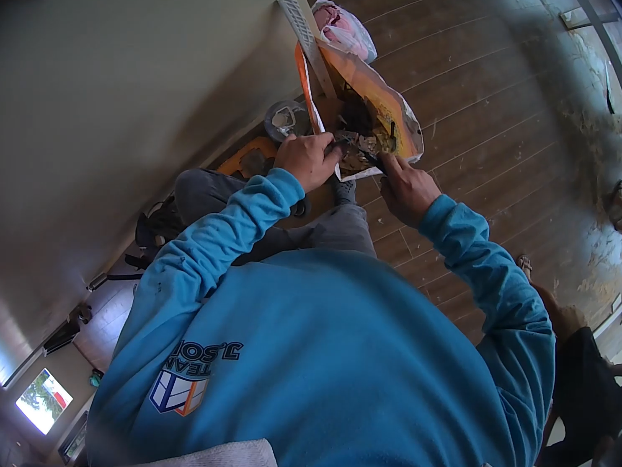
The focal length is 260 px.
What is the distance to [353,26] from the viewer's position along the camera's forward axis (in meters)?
0.760

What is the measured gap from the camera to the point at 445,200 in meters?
0.340

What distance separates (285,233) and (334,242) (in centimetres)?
12.0

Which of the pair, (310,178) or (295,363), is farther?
(310,178)

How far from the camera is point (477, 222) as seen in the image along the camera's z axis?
1.020 ft

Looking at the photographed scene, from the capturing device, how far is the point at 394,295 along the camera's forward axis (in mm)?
319

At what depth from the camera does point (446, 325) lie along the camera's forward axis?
26.2cm

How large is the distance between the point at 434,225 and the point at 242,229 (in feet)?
0.864

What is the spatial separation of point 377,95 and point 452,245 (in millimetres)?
536

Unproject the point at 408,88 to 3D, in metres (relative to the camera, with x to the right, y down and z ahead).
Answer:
(0.474, -0.700, 1.035)

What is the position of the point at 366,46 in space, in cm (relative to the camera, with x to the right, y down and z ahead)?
(24.4, -79.5, 86.1)

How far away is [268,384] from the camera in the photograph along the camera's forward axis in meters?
0.177

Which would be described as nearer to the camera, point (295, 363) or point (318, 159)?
point (295, 363)

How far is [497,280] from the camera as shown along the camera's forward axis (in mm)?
271

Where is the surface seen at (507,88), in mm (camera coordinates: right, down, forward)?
(1121, -820, 952)

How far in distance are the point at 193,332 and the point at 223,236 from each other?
0.129 meters

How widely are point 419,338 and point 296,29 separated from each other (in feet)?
2.047

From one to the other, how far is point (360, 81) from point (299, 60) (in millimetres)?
224

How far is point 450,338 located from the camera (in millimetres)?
238

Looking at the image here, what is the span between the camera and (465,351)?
0.218m
